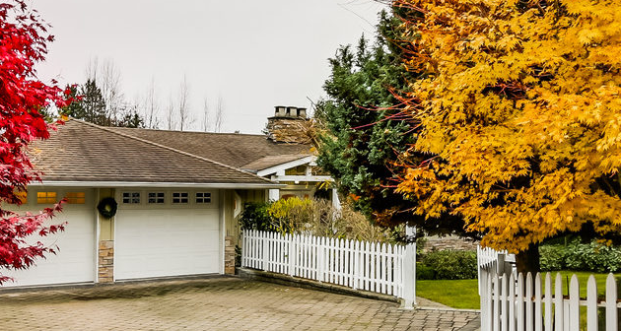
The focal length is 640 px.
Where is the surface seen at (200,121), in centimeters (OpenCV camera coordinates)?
(-796, -317, 4612)

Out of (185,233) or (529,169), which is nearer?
(529,169)

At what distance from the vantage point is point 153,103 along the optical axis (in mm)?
44303

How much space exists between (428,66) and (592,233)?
2841 mm

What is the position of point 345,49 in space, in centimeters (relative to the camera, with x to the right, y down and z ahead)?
(79, -267, 1480)

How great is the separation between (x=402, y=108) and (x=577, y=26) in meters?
2.94

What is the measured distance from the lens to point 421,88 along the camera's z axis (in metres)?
5.29

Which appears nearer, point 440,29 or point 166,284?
point 440,29

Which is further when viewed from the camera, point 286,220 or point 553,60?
point 286,220

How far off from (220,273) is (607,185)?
38.0 feet

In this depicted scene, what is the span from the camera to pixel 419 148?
5615 mm

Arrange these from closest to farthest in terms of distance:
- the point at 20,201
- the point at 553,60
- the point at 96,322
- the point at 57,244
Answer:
the point at 553,60
the point at 20,201
the point at 96,322
the point at 57,244

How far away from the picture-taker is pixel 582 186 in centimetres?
494

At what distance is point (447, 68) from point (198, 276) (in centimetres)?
1203

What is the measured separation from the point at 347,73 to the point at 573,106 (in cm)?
745

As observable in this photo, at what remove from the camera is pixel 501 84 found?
17.5ft

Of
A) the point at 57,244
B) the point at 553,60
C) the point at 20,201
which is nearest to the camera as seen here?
the point at 553,60

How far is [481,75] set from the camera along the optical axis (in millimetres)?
4812

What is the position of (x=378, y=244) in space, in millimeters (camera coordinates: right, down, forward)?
(1281, 1516, 12309)

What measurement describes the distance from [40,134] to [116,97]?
37371mm

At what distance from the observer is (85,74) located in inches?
1584

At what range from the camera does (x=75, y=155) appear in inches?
599

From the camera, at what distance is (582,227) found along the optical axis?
21.8 feet
